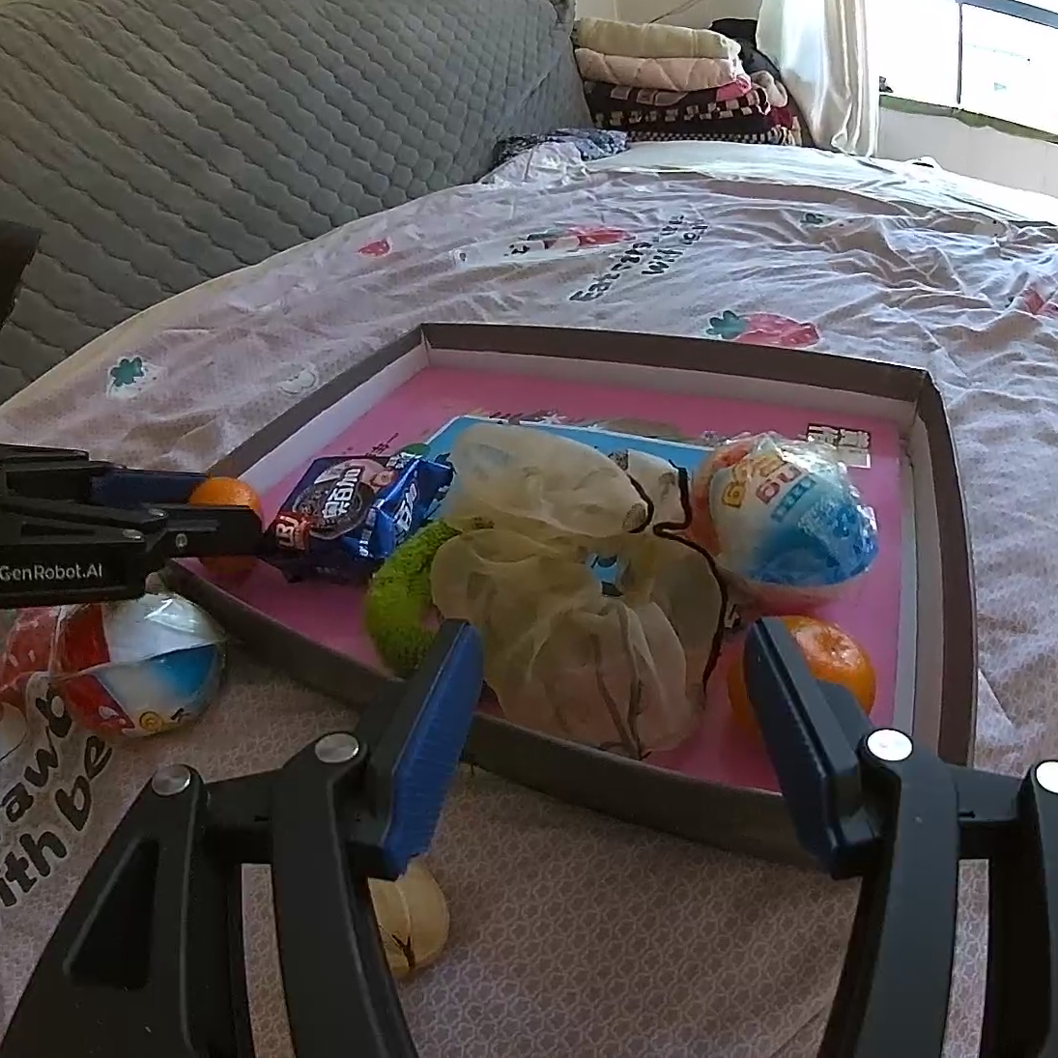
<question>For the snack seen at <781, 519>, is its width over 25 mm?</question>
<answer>yes</answer>
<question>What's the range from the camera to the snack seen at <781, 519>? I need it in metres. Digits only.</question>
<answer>0.16</answer>
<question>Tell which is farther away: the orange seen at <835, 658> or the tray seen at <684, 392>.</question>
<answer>tray</answer>
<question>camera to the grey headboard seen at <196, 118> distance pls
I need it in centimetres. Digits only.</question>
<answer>57</answer>
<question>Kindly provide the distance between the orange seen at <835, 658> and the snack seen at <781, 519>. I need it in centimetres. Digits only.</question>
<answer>4</answer>
